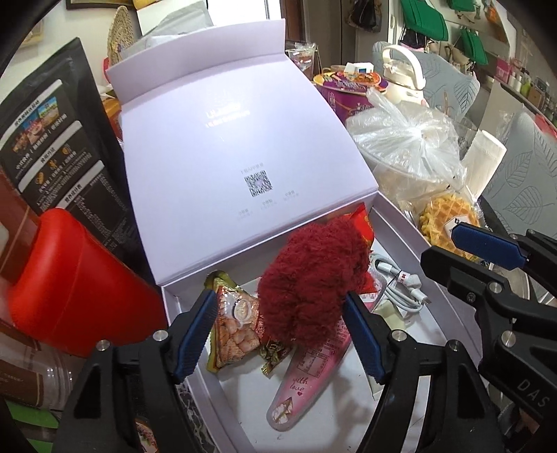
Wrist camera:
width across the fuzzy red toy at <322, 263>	4.4 cm
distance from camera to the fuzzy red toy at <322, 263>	10.7 cm
